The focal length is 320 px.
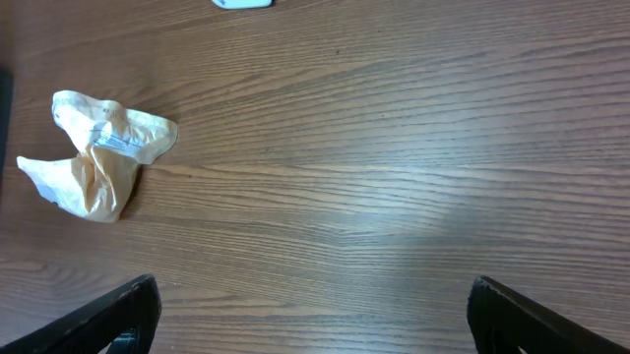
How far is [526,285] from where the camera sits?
29.9 centimetres

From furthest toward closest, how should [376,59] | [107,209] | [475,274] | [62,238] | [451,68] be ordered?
[62,238]
[107,209]
[376,59]
[451,68]
[475,274]

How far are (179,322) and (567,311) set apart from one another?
0.437 metres

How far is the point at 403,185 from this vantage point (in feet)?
1.131

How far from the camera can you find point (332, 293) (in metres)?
0.360

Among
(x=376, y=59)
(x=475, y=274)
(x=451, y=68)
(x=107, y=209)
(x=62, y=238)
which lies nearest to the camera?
(x=475, y=274)

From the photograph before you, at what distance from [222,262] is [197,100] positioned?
223mm

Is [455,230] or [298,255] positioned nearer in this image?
[455,230]

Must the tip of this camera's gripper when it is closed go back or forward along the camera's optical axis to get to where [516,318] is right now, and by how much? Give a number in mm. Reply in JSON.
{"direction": "back", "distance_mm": 22}

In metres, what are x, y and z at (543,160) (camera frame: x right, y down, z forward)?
(0.223, -0.014, 0.304)

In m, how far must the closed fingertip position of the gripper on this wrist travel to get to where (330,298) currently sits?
0.286

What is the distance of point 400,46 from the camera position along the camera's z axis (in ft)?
1.178

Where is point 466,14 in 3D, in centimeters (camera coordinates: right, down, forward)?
(16.5, -17.3, 33.9)

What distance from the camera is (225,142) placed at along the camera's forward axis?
0.424m

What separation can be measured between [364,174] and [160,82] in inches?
13.12

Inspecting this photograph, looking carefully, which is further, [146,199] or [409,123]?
[146,199]

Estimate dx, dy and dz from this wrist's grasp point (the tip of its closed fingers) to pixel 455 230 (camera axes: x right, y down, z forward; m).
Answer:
(0.146, 0.021, 0.229)

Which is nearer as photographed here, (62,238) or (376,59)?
(376,59)

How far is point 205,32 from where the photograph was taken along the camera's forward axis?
1.480ft

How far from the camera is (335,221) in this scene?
36.6 centimetres

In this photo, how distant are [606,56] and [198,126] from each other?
0.458 m

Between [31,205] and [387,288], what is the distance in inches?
23.67

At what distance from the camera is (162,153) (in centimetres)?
45.7

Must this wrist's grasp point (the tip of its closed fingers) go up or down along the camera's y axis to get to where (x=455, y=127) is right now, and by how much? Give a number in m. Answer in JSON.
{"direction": "up", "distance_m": 0.085}

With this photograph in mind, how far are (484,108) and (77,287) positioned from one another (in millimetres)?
618

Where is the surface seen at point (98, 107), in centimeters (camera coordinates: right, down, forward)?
(-25.8, -8.2, 38.4)

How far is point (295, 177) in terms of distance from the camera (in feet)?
1.269
